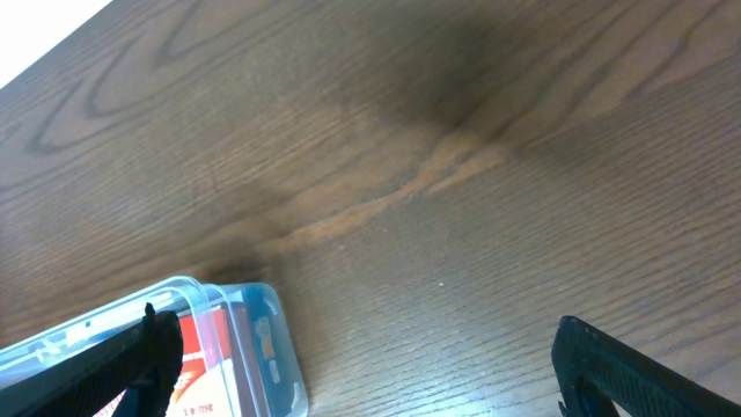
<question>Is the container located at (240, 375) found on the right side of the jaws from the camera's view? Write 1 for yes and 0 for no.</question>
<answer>0</answer>
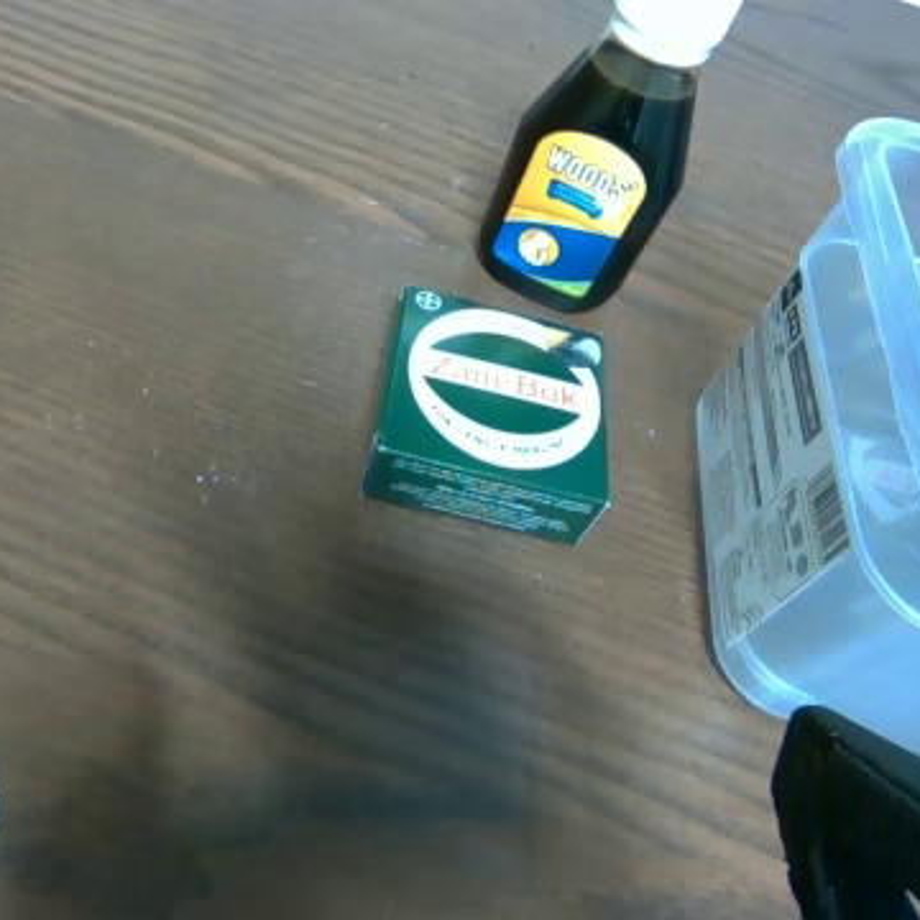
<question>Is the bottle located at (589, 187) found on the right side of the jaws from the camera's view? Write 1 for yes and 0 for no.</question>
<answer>1</answer>
